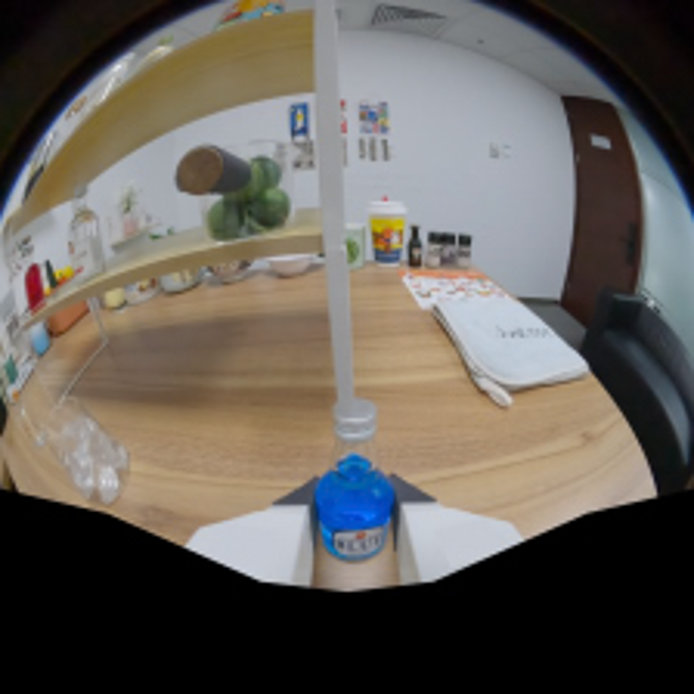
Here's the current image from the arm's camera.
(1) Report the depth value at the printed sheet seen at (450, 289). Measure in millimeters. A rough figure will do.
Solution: 480 mm
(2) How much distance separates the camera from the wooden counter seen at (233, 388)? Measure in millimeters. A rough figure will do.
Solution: 271 mm
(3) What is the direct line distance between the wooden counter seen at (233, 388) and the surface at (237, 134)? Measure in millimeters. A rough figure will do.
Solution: 2030 mm
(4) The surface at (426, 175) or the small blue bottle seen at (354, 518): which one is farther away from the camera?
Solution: the surface at (426, 175)
